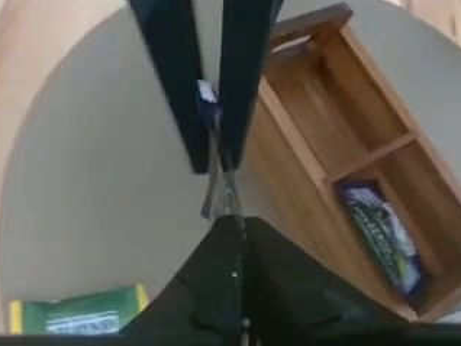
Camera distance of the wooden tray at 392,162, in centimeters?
~26.5 cm

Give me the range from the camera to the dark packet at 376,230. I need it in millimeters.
~222 mm

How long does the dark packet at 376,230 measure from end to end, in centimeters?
~6.4 cm

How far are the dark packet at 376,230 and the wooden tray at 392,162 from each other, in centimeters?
~5.9 cm

